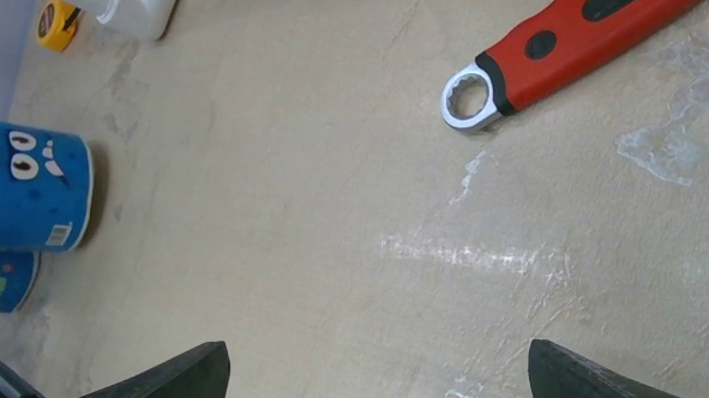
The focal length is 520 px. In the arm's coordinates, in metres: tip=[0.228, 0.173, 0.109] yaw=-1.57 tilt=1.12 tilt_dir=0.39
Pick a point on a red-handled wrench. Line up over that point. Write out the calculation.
Red-handled wrench: at (607, 12)
Spot straight below the gripper: (518, 344)
Error right in the picture ~ 0.056 m
Error up in the picture ~ 0.129 m
Picture right, in the arm's axes = (cos(yaw), sin(yaw)) = (cos(-1.57), sin(-1.57)) = (0.001, -1.000)
Picture up, in the arm's axes = (-sin(yaw), cos(yaw)) = (1.000, 0.001)
Move = error right * picture right + error up * picture up = 0.056 * (0.001, -1.000) + 0.129 * (1.000, 0.001) = (0.129, -0.056) m
New position = tip + move = (0.228, 0.173) + (0.129, -0.056) = (0.357, 0.117) m
Distance to move = sqrt(0.129**2 + (-0.056)**2) = 0.141 m
Lined up already (within 0.02 m)? 0.141 >= 0.02, so no
